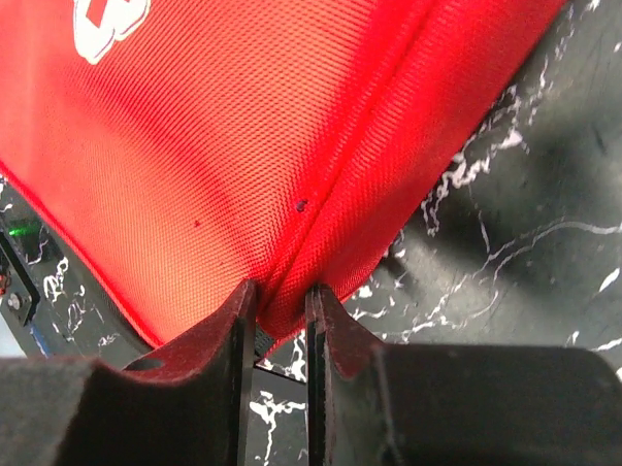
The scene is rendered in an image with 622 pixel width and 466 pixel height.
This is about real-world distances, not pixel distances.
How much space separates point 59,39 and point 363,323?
0.20 metres

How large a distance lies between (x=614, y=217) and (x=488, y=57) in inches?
3.28

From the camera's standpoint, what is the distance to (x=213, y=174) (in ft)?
0.46

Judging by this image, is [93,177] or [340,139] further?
[93,177]

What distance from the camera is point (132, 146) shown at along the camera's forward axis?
0.16 meters

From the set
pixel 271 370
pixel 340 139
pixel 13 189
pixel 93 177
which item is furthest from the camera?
pixel 13 189

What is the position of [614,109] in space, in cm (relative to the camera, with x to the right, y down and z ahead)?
(11.0, -4.5, 14.8)

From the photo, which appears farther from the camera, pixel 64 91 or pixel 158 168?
pixel 64 91

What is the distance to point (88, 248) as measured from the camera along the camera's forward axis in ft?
0.60

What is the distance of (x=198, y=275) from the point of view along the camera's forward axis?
0.494ft

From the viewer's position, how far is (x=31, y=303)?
44.9 cm

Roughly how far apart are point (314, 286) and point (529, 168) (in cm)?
10.4

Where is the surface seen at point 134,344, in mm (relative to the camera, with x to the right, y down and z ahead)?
(-157, 100, 355)

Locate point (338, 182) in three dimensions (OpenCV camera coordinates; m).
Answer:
(0.008, -0.015, 0.122)

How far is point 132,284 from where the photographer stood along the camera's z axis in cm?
17.2

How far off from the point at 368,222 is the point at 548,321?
3.92 inches

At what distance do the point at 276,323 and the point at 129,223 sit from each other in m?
0.08

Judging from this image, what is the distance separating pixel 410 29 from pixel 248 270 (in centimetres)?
8.7

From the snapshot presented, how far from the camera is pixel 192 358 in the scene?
76 mm

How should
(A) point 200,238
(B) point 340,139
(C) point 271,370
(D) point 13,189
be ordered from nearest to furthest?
(B) point 340,139
(A) point 200,238
(C) point 271,370
(D) point 13,189

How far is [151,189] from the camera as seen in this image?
0.15m

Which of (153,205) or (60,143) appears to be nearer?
(153,205)

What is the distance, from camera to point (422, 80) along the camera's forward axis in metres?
0.11
